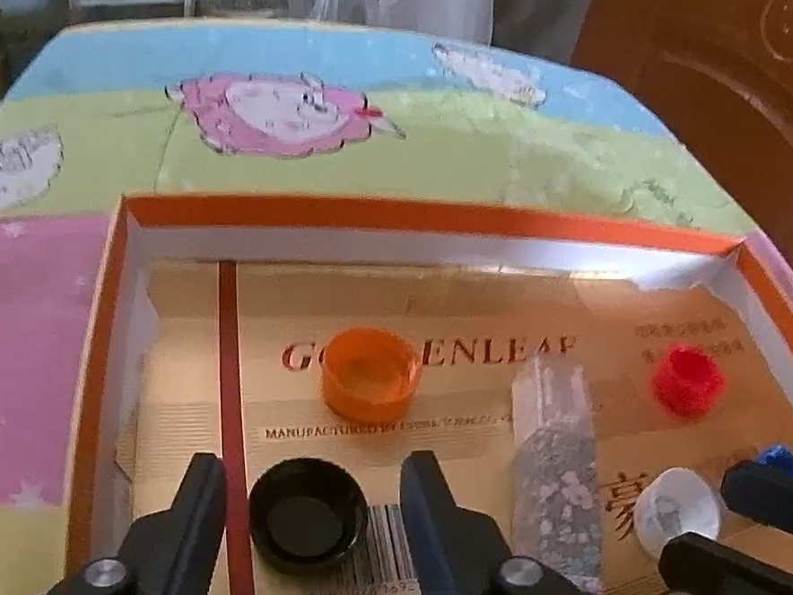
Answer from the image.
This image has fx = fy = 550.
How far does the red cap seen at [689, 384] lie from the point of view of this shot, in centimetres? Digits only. 18.4
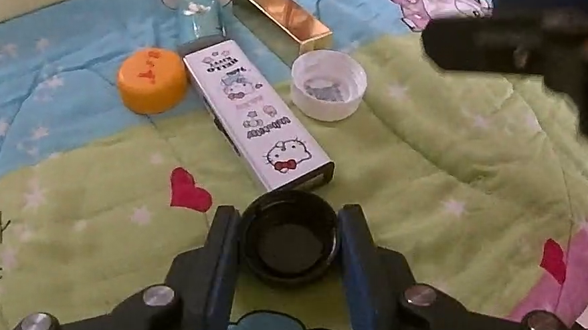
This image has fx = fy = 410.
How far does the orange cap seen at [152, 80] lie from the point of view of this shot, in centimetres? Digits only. 15.8
